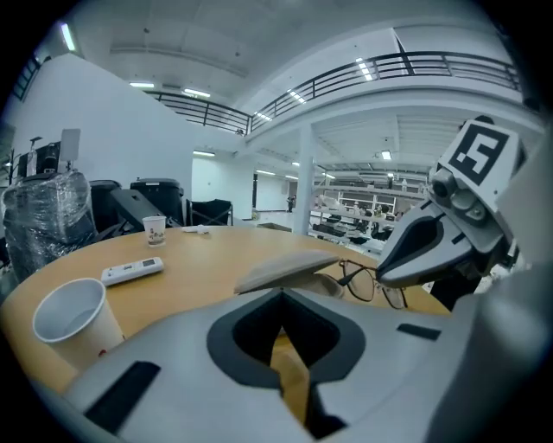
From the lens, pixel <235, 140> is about 3.44 m away.
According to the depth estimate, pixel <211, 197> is 4.34 m from the camera.
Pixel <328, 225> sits 2.48 m from the camera.
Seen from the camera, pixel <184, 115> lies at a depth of 2.66 m.
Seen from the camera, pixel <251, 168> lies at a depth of 5.09 m.
